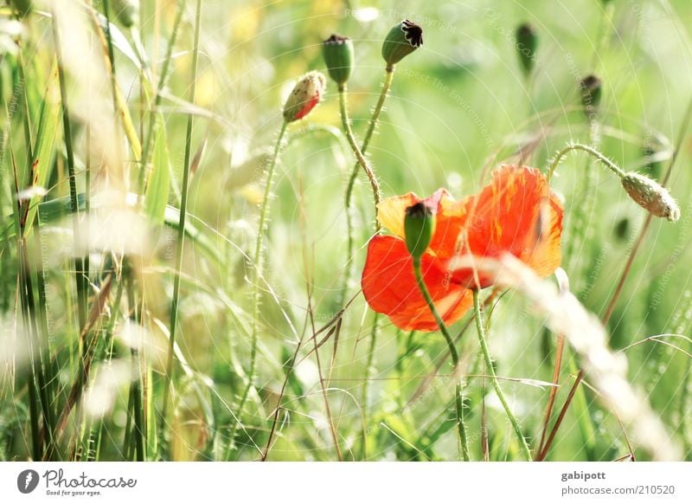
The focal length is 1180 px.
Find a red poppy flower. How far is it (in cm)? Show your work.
Pixel: (456, 235)
Endpoints: (366, 295), (556, 197)
Size in pixels = √((556 − 366)² + (295 − 197)²) = 214 px
True size ≈ 6.6 cm
Depth = focal length × true size / size in pixels = 1180 × 6.6 / 214 = 36.4 cm
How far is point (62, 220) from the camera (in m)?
0.399
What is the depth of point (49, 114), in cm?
39.5
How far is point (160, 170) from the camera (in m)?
0.383
